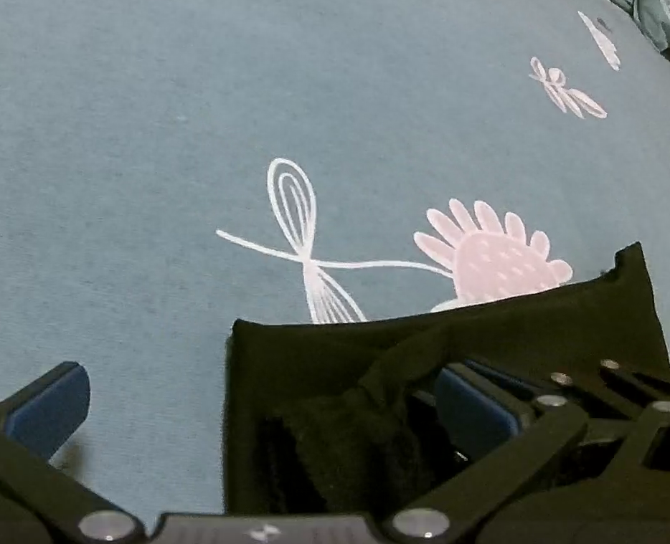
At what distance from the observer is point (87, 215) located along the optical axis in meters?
0.221

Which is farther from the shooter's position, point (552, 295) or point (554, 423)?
point (552, 295)

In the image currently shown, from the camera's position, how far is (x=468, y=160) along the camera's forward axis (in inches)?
14.68

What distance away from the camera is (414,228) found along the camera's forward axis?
1.026 ft

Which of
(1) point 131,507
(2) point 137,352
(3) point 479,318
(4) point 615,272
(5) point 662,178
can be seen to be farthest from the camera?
(5) point 662,178

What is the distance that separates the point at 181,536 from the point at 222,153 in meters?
0.236

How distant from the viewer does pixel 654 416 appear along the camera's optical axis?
0.089 metres

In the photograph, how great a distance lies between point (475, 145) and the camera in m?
0.386

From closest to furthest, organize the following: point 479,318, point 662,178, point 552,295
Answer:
point 479,318, point 552,295, point 662,178

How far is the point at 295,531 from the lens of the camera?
6.4 centimetres

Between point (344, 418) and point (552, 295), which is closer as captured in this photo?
point (344, 418)

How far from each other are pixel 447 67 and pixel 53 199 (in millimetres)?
338

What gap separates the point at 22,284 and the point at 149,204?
0.072 meters

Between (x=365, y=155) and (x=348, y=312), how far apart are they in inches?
4.33

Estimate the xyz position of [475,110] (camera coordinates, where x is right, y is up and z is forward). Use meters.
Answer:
(0.117, 0.129, 0.411)

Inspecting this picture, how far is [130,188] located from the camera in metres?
0.237

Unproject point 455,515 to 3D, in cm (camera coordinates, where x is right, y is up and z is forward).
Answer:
(1.8, -3.4, 6.8)

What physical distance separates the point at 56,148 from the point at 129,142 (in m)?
0.038

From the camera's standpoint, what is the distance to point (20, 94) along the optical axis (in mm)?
230

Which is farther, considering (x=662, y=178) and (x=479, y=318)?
(x=662, y=178)

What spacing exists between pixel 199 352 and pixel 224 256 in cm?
4.9

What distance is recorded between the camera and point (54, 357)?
0.189 metres

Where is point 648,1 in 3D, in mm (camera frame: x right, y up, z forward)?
(676, 541, 866)
